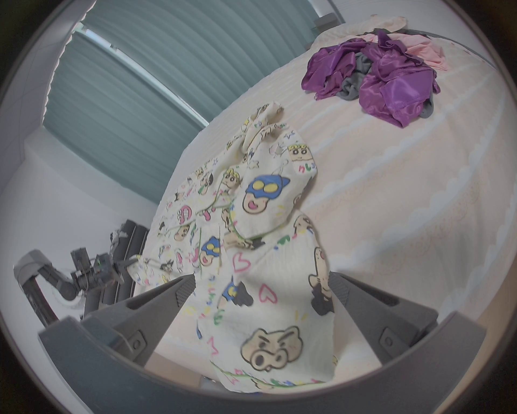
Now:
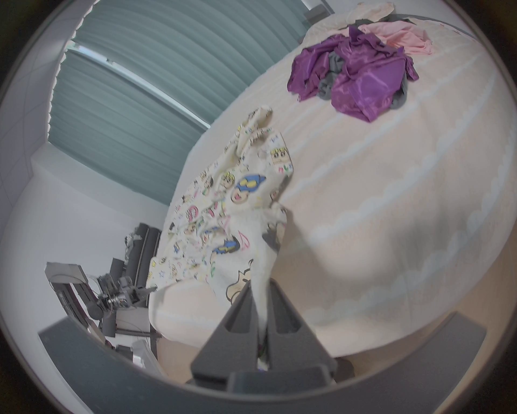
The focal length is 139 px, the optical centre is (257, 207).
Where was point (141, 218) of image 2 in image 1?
[128, 215]
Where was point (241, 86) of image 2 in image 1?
[243, 85]
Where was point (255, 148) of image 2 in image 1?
[266, 144]
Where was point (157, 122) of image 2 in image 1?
[153, 115]
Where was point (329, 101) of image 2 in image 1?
[354, 101]
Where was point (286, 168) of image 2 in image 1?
[309, 168]
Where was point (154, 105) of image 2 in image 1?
[152, 97]
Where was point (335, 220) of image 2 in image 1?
[382, 234]
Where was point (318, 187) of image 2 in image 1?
[356, 193]
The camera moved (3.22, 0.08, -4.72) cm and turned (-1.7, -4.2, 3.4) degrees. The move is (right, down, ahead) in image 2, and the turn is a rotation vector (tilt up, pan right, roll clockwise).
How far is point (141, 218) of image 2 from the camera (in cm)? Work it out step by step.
Same point in image 1: (128, 215)
Lens distortion: too large to triangulate
Depth ≈ 175.8 cm
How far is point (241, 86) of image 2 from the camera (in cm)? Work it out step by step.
Same point in image 1: (243, 85)
Lens distortion: too large to triangulate
Depth ≈ 116.7 cm
